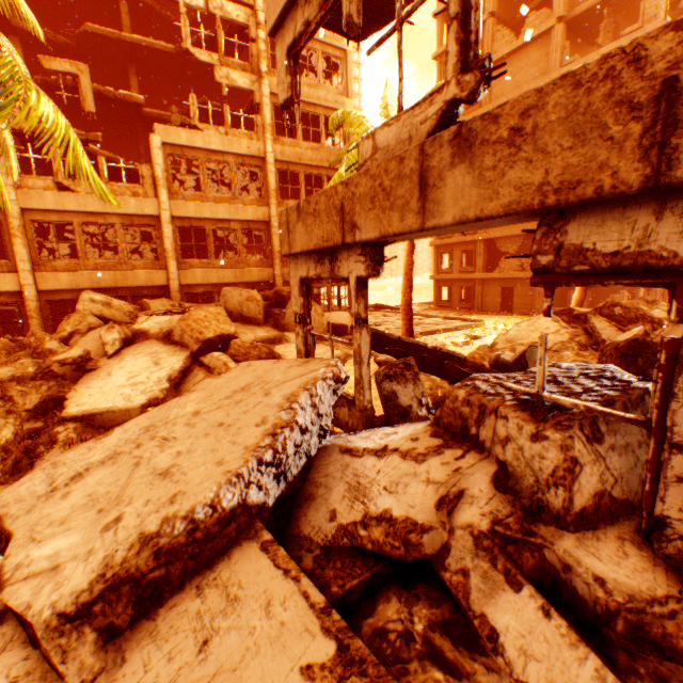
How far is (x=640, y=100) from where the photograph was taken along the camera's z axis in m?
1.57

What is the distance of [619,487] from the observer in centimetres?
212

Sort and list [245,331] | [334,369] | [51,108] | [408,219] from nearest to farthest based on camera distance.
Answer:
[408,219]
[334,369]
[51,108]
[245,331]

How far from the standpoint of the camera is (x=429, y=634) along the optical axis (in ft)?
6.64

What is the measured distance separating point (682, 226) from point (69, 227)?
24440 mm

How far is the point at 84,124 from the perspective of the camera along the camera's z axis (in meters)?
19.5

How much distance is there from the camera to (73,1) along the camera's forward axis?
1858 cm

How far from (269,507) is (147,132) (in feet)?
86.3

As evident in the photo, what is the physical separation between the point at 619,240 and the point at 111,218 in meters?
17.1

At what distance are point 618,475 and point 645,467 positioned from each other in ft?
0.91

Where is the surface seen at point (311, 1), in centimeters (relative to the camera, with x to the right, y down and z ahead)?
(-36, -398, 399)

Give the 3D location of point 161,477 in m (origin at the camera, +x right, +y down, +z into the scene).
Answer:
(-1.35, 1.02, 2.57)

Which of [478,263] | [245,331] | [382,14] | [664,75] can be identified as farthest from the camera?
[478,263]

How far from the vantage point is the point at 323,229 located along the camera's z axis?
4.16 m

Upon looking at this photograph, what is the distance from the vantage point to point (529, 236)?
26531 mm

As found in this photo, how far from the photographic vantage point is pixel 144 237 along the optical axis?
21.2 meters

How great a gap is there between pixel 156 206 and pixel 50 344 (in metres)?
7.58

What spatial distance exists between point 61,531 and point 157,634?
41.6 inches

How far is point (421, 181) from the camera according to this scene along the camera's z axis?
2.75 meters

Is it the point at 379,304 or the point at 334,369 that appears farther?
the point at 379,304

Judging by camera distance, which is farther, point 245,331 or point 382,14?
point 245,331

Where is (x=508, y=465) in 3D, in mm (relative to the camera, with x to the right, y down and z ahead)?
(1165, 867, 2383)

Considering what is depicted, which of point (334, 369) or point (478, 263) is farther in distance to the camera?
point (478, 263)
